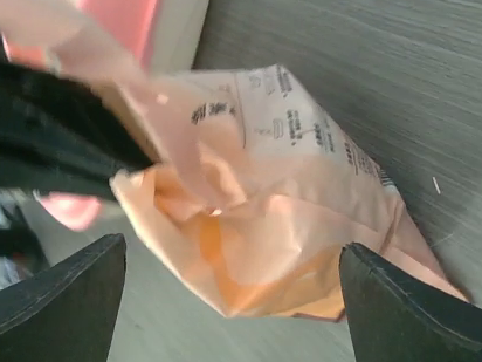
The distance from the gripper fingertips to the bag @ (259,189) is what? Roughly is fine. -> It measures 10 centimetres.
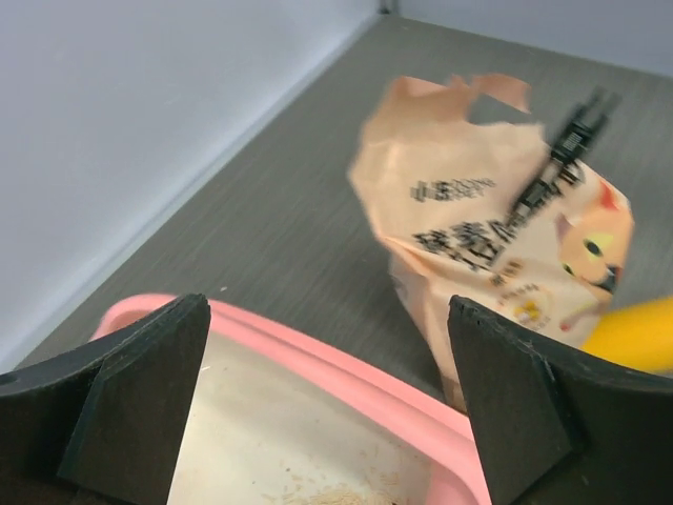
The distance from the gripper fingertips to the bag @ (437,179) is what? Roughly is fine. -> It measures 17 centimetres.
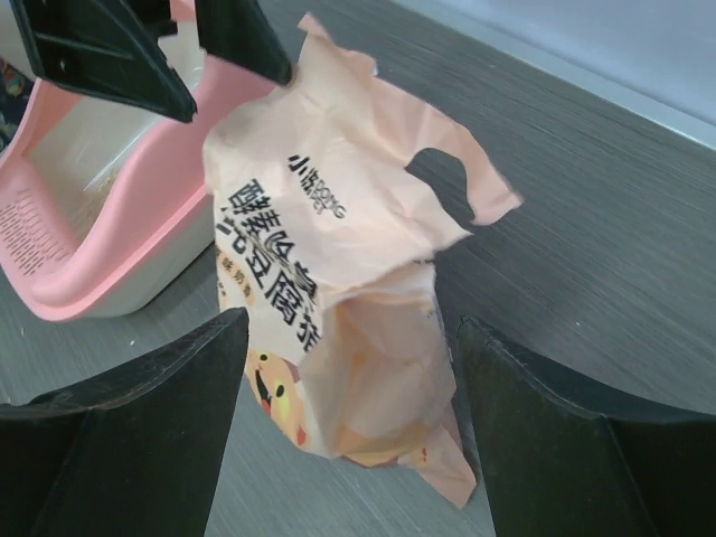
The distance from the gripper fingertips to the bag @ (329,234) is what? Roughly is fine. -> It measures 9 centimetres.
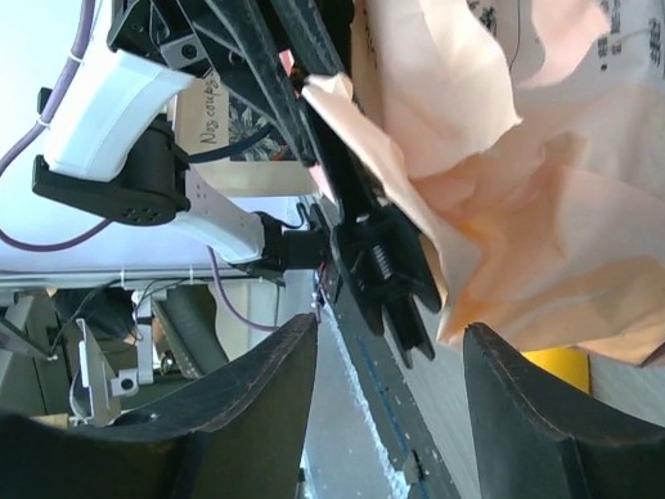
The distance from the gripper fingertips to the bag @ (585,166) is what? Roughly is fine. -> It measures 8 centimetres.
